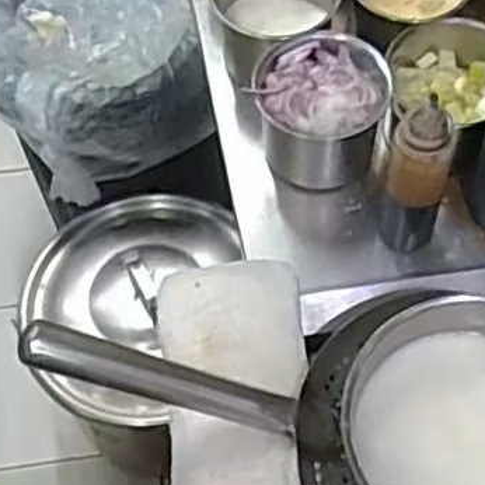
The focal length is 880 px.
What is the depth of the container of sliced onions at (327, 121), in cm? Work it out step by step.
Endpoints: (318, 32), (318, 193)
Physical size ≈ 14.4 cm
Size in the image = 193 − 32 = 161 px
Distance = focal length × physical size ÷ size in the image = 880 × 14.4 ÷ 161 = 78.7 cm
